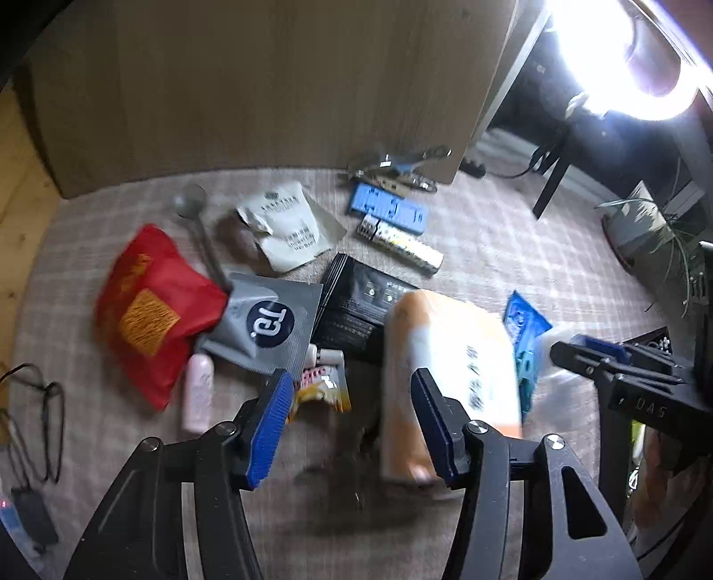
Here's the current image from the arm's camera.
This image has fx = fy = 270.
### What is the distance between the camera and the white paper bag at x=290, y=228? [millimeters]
201 mm

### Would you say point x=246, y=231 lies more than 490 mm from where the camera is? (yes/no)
No

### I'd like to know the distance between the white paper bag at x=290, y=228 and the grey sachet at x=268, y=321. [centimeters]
7.6 cm

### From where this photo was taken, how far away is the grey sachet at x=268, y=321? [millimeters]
167 mm

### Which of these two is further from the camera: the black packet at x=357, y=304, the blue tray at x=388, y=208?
The blue tray

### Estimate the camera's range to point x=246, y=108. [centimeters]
19.0 cm

